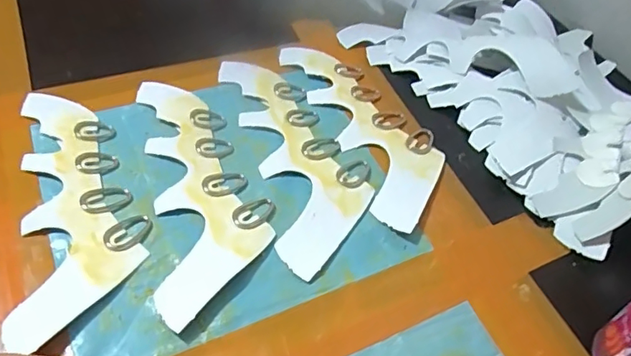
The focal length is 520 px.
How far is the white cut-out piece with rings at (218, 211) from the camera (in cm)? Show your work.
Edges: (155, 81), (177, 333)
True size ≈ 18.8 cm
Size in the image = sqrt((177 - 155)^2 + (333 - 81)^2) = 253 px
Depth = focal length * true size / size in the image = 520 * 18.8 / 253 = 38.6 cm
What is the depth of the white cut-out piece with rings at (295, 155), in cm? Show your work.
Edges: (236, 61), (309, 282)
True size ≈ 18.9 cm
Size in the image = sqrt((309 - 236)^2 + (282 - 61)^2) = 233 px
Depth = focal length * true size / size in the image = 520 * 18.9 / 233 = 42.2 cm
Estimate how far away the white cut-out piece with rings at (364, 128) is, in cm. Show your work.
Edges: (292, 46), (408, 234)
True size ≈ 19.0 cm
Size in the image = sqrt((408 - 292)^2 + (234 - 46)^2) = 221 px
Depth = focal length * true size / size in the image = 520 * 19.0 / 221 = 44.7 cm
